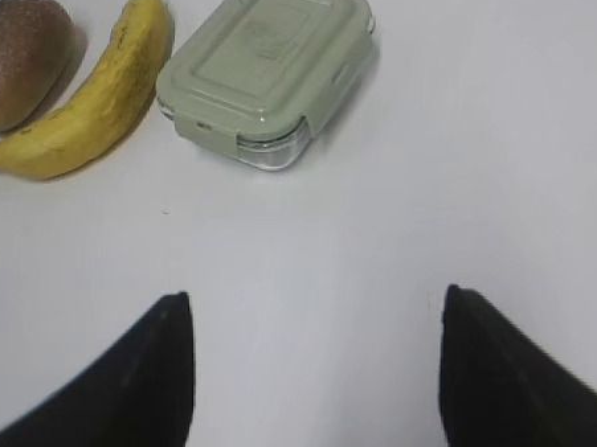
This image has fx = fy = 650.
distance camera to the lunch box at (268, 60) = 39.9 centimetres
distance camera to pixel (57, 238) = 41.6 centimetres
distance camera to pixel (416, 433) = 32.7 centimetres
distance camera to pixel (479, 77) = 45.0 centimetres
distance camera to pixel (150, 393) = 9.4 centimetres
distance camera to pixel (118, 165) = 44.3 centimetres
pixel (487, 94) camera distance = 44.1 centimetres
